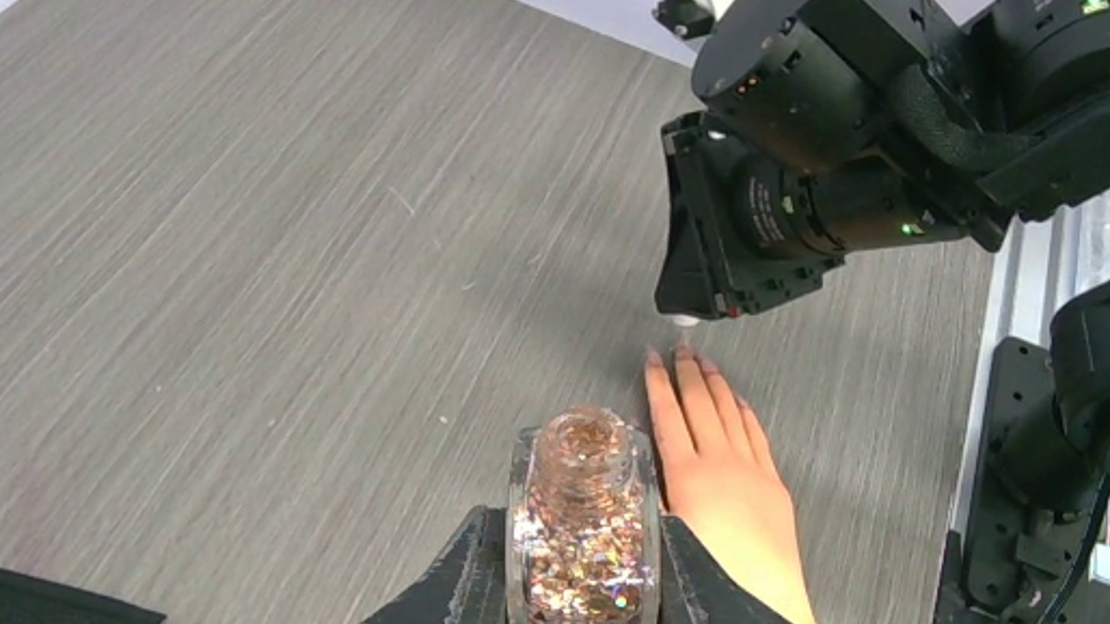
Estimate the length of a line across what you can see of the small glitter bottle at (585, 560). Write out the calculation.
True size ~ 2.0 cm
Edge pixels: (508, 560), (659, 560)
Apparent size = 659 - 508 = 151 px
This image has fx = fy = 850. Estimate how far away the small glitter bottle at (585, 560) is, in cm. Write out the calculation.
Depth = focal length * true size / apparent size = 850 * 2.0 / 151 = 11.3 cm
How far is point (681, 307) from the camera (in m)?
0.472
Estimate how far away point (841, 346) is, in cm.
54.4
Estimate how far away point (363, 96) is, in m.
0.589
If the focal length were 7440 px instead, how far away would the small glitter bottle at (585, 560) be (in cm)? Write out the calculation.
Depth = focal length * true size / apparent size = 7440 * 2.0 / 151 = 98.5 cm
